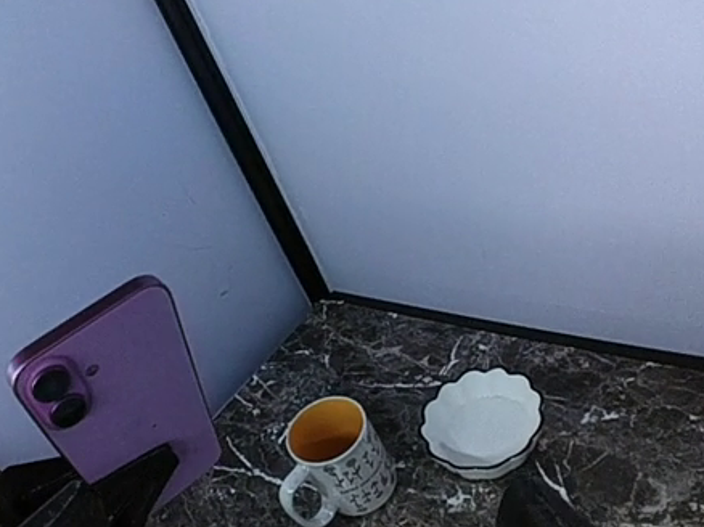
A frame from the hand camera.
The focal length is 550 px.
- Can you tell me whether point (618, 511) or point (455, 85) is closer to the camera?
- Point (618, 511)
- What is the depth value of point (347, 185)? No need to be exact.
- About 77 cm
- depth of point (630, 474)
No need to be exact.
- About 49 cm
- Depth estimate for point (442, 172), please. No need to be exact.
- About 66 cm
